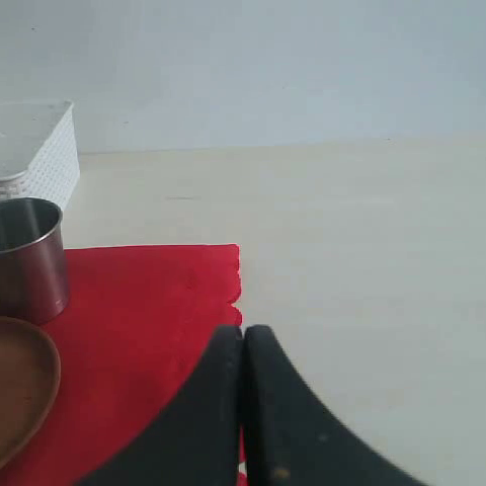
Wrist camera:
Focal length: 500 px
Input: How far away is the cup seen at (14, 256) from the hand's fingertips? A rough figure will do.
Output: About 0.28 m straight-line.
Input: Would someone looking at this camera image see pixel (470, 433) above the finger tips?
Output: No.
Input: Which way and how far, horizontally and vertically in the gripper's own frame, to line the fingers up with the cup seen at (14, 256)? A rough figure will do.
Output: Go 0.16 m left and 0.07 m down.
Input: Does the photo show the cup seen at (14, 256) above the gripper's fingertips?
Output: Yes.
